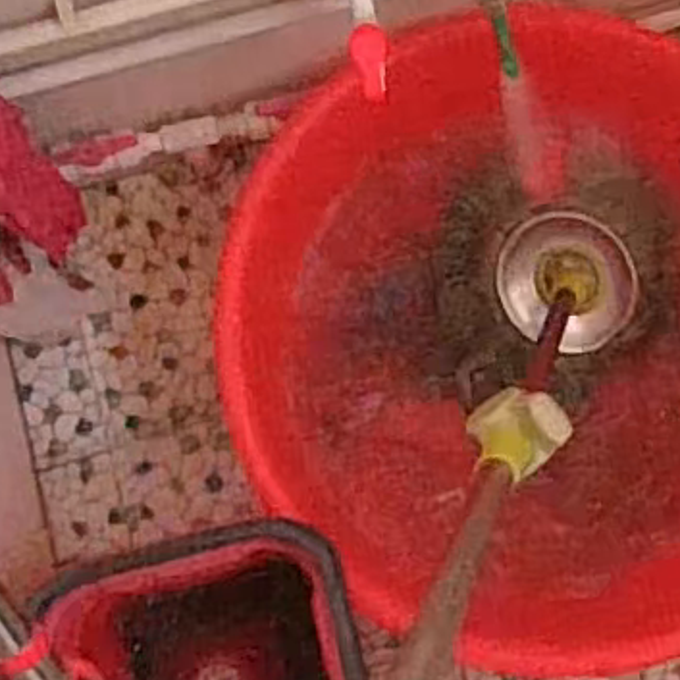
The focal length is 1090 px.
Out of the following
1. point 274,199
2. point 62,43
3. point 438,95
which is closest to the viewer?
point 62,43

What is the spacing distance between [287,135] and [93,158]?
0.203 metres

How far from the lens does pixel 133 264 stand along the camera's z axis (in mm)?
1234

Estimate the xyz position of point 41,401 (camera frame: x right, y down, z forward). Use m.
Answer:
(-0.323, 0.065, 1.220)

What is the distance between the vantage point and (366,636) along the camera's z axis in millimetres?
1178

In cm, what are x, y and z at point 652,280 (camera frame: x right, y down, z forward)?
(34.1, -6.5, 117.3)

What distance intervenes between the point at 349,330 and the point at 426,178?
0.620ft

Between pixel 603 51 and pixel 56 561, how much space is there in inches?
31.10

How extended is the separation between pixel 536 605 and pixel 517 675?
0.073 m

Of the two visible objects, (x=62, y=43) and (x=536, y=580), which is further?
(x=536, y=580)

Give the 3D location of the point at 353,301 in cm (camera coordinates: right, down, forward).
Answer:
(1.5, -4.3, 120.7)

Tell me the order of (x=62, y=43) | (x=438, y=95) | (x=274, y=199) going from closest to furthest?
(x=62, y=43), (x=274, y=199), (x=438, y=95)

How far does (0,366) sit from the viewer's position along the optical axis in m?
1.198

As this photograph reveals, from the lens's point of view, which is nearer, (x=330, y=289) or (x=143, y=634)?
(x=143, y=634)

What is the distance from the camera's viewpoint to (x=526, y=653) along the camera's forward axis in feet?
3.836

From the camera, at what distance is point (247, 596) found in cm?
108.5

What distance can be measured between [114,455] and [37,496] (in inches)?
3.47

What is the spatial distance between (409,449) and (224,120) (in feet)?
1.340

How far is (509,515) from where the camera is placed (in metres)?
1.176

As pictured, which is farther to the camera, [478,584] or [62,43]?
[478,584]

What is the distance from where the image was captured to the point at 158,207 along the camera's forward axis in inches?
49.02

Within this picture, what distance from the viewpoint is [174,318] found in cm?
122.7

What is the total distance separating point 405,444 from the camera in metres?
1.212
